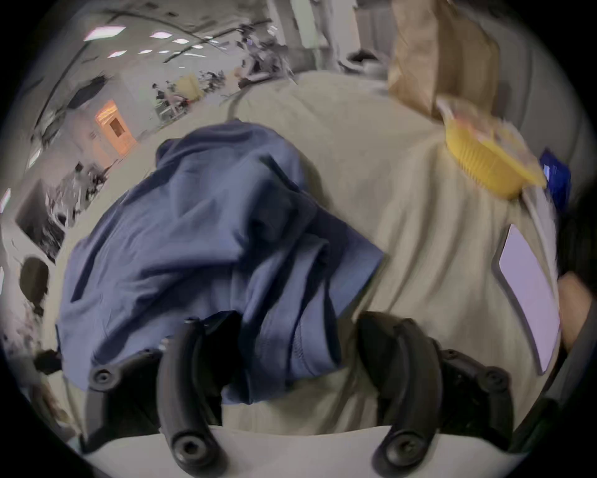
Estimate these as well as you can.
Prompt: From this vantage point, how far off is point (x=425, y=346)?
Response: The depth is 5.2 centimeters.

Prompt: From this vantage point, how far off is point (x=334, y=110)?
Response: The depth is 21.1 centimeters.

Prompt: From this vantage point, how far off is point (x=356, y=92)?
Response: The depth is 26.0 centimeters.

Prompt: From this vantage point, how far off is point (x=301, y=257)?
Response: The depth is 9.9 centimeters.

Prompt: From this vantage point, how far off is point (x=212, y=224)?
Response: The depth is 11.0 centimeters.

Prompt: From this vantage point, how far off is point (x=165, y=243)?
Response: The depth is 11.3 centimeters.

